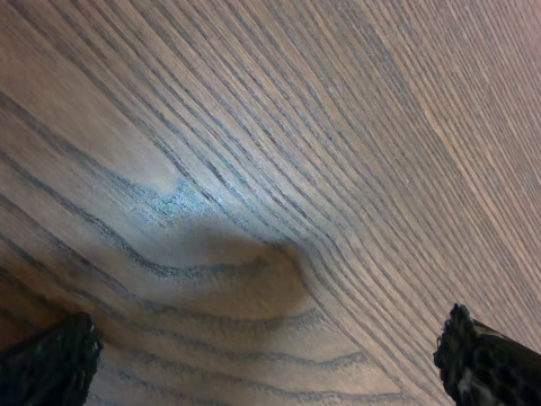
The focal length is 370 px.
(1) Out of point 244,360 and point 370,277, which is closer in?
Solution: Point 244,360, I think.
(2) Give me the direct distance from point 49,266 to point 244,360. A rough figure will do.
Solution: Around 7 cm, point to point.
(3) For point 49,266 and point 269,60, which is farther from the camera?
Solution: Point 269,60 is the more distant one.
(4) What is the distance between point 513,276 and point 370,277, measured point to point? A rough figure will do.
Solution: ~10 cm
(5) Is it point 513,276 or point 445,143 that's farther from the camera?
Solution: The more distant is point 513,276.
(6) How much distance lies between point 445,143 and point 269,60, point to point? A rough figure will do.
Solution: I get 9 cm.
